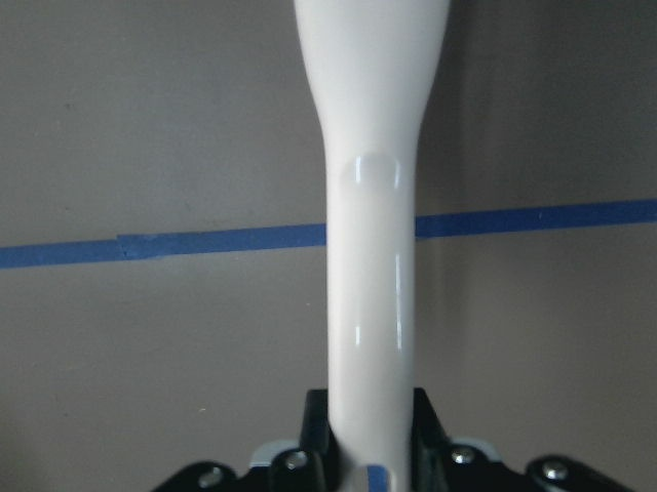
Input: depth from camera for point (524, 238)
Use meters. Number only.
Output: 0.197
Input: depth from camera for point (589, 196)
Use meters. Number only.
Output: 0.190
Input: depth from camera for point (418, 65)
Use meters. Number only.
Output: 0.119
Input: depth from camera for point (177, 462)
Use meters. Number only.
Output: 0.248
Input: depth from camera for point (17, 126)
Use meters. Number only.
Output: 0.179
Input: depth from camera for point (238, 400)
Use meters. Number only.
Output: 0.231
